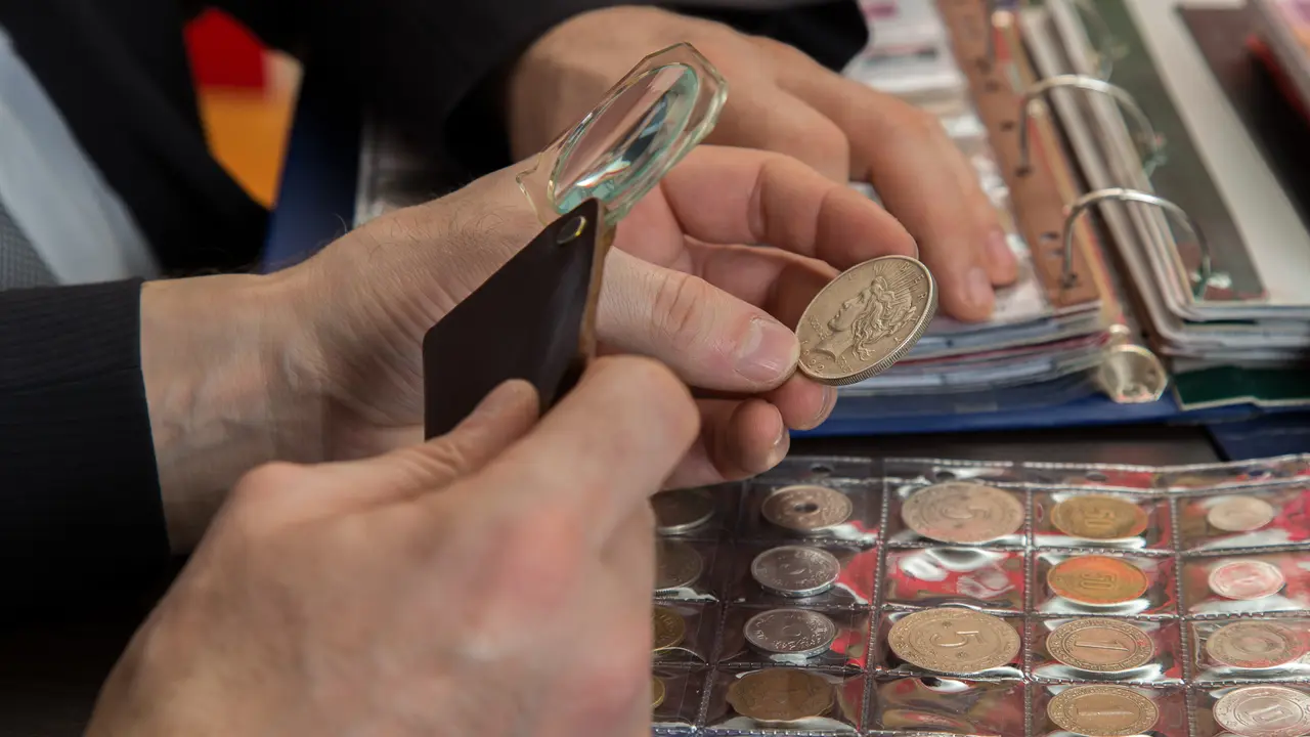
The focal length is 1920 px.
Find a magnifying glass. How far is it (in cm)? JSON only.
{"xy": [573, 241], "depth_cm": 39.0}
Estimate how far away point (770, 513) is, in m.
0.498
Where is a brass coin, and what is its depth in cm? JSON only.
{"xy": [866, 320], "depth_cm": 47.7}
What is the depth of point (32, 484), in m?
0.482
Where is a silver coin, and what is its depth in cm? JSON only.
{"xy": [795, 570], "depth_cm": 47.6}
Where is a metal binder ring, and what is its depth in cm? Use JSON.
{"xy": [1100, 89], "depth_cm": 59.4}
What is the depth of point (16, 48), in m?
0.601
